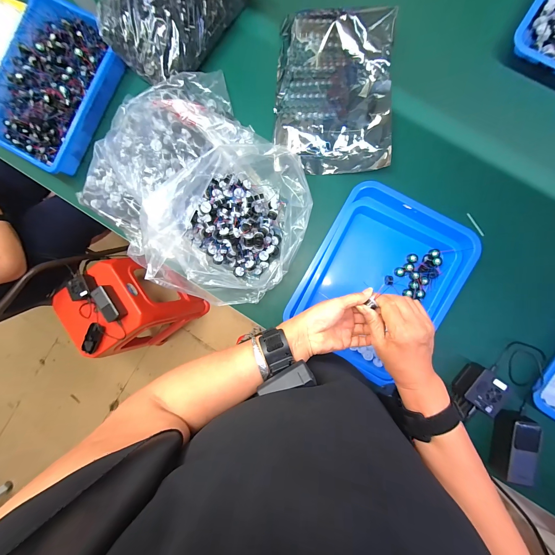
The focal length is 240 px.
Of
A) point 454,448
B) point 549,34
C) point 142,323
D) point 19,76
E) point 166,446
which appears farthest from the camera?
point 142,323

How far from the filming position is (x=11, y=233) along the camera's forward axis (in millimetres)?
800

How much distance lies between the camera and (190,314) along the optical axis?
1272 millimetres

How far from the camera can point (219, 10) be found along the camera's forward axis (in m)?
0.534

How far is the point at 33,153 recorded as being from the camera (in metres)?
0.620

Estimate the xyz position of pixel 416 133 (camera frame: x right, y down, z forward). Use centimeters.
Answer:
(31.1, -32.2, 53.6)

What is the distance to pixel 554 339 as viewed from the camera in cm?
52.8

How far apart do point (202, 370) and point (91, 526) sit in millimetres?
160

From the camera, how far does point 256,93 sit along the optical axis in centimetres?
69.7

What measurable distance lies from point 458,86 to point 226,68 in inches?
23.35

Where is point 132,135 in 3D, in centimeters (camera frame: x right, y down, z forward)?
(-32.3, -31.7, 53.4)

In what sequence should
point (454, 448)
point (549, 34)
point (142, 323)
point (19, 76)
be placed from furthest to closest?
point (142, 323)
point (19, 76)
point (549, 34)
point (454, 448)

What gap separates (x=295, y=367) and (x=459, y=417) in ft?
0.732

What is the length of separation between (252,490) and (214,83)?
745 millimetres

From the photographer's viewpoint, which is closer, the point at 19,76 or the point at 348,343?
the point at 348,343

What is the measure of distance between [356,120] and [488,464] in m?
0.813

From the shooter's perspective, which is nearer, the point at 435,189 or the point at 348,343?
the point at 348,343

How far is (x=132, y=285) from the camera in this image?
952 mm

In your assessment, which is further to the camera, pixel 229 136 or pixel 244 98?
pixel 244 98

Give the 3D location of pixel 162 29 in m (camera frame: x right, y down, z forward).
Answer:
(-0.243, -0.525, 0.508)

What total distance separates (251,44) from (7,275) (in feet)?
3.309

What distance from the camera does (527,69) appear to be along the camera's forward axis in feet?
1.696

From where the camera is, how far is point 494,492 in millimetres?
278
